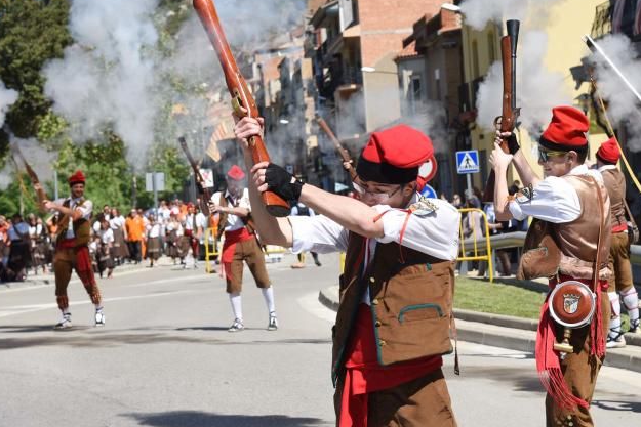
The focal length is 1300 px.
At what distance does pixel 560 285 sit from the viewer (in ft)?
20.2

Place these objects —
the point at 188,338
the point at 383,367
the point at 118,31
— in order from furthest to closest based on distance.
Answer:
the point at 118,31
the point at 188,338
the point at 383,367

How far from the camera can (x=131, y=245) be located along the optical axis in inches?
1630

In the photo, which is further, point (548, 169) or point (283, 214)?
point (548, 169)

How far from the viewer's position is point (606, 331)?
623 cm

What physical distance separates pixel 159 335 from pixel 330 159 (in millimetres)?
55329

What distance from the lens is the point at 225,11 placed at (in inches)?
1137

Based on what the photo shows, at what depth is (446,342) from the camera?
192 inches

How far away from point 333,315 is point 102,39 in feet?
47.6

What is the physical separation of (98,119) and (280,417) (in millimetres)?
22095

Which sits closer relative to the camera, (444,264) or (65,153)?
(444,264)

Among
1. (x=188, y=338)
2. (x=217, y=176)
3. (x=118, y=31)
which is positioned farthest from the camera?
(x=217, y=176)

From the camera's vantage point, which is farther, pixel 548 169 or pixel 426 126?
pixel 426 126

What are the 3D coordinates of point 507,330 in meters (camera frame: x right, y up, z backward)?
(2.03, -1.27, -14.05)

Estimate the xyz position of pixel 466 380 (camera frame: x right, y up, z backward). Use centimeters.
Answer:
(123, -141, -1096)

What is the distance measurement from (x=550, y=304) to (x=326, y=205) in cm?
183

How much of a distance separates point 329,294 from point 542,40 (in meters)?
6.07

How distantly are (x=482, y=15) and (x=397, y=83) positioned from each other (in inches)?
1998

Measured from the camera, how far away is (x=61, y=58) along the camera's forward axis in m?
33.8

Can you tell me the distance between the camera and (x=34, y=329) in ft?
57.3

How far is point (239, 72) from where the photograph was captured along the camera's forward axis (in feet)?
18.2

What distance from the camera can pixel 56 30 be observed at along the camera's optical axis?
111 feet

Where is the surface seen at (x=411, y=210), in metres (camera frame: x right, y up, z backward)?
(0.34, 0.01, -4.84)
